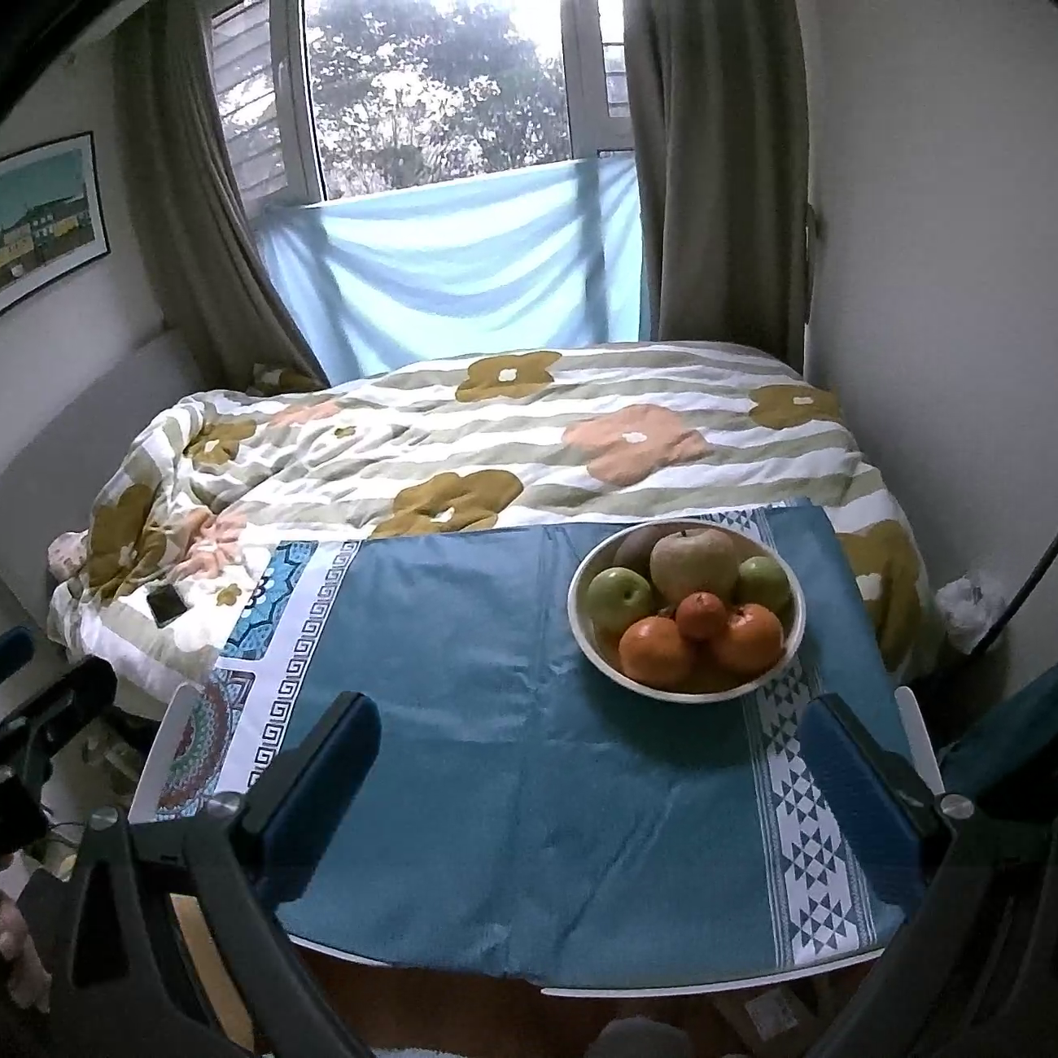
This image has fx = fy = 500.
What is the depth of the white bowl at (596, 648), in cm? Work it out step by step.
Physical size: about 20.0 cm
Edges: (568, 611), (805, 611)
Size in pixels = 805 - 568 = 237 px
Distance = focal length * physical size / size in pixels = 500 * 20.0 / 237 = 42.2 cm
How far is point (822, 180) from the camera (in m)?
1.00
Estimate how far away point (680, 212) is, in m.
1.17
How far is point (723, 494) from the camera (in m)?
0.86
